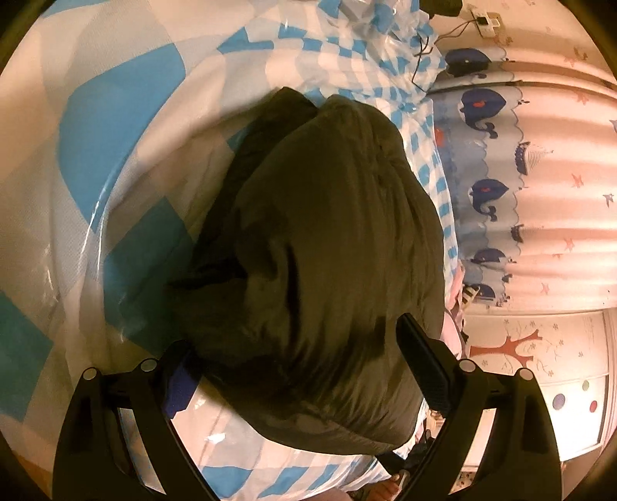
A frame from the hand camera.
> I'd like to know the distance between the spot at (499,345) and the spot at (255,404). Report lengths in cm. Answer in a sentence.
The actual distance between the spot at (499,345) and the spot at (255,404) is close to 217 centimeters.
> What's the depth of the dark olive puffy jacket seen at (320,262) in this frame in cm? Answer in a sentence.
From where the picture was taken, the dark olive puffy jacket seen at (320,262) is about 10 centimeters away.
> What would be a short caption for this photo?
Gripper above a bundle of dark fabric
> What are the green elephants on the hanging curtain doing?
They're dark blue whales, not green elephants
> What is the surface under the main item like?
It is a wrinkled cloth with a blue and white checked pattern.
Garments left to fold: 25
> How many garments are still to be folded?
25 garments
